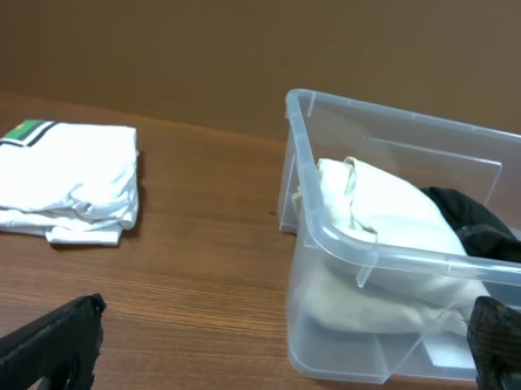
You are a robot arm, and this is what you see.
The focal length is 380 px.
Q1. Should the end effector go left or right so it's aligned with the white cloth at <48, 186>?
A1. Looks like left.

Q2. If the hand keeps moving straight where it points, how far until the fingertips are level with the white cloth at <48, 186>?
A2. 23.9 cm in the pointing direction.

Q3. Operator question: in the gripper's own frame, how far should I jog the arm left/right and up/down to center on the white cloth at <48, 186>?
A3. Go 22.2 cm left and 8.6 cm down.

